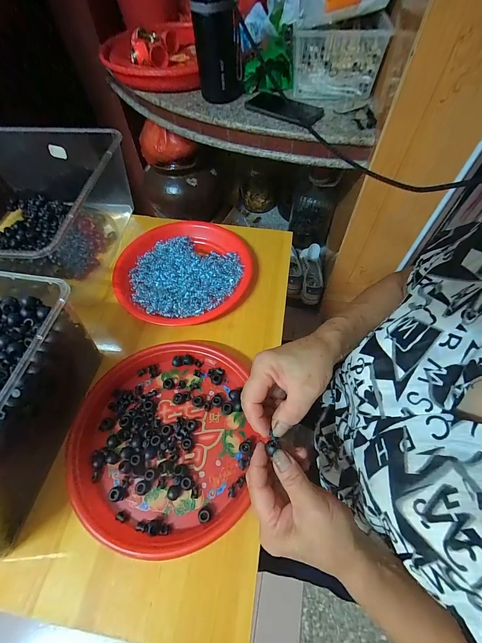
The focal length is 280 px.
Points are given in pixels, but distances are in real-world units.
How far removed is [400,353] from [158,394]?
0.985ft

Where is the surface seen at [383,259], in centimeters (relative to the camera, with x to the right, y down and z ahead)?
(41.2, -17.8, 79.8)

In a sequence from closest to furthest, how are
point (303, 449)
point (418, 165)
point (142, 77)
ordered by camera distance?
1. point (303, 449)
2. point (418, 165)
3. point (142, 77)

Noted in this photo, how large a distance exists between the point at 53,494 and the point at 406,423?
0.411 metres

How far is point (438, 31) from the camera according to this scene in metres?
0.410

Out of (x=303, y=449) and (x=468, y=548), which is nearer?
(x=468, y=548)

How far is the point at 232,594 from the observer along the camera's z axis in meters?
0.304

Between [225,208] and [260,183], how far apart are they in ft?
0.614

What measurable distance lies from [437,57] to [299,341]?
52.2 centimetres

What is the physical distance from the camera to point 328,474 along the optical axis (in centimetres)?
33.2

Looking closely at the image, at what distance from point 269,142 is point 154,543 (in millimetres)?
734

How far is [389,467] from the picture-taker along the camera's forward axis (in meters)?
0.206

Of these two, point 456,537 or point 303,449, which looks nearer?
point 456,537

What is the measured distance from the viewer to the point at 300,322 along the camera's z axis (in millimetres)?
1083

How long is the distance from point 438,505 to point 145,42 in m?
0.990

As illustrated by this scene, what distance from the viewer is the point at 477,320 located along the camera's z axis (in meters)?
0.201

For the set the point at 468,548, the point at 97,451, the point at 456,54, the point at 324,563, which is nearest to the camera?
the point at 468,548

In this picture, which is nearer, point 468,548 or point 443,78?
point 468,548

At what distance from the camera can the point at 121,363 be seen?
38.1cm

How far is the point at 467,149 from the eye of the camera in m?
0.534

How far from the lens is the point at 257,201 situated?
4.311ft

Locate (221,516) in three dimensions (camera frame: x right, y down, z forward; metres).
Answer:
(-0.021, 0.213, 0.298)

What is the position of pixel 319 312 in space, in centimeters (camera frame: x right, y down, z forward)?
(29.8, -3.4, 105.4)
